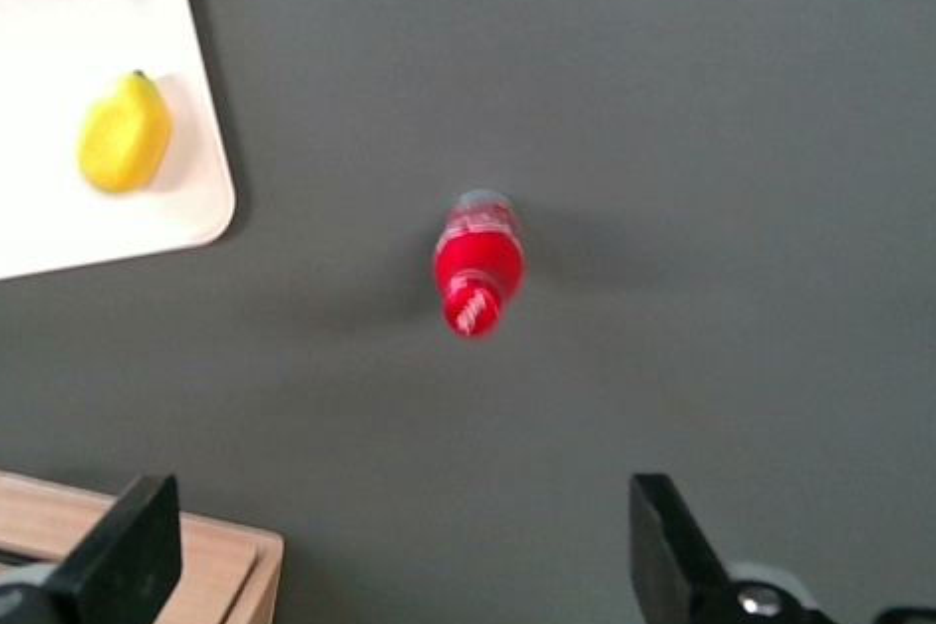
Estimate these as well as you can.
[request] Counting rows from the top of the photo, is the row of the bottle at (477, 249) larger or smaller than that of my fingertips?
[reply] smaller
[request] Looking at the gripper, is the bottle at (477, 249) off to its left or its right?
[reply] right
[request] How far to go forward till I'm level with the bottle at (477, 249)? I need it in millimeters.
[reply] 265 mm
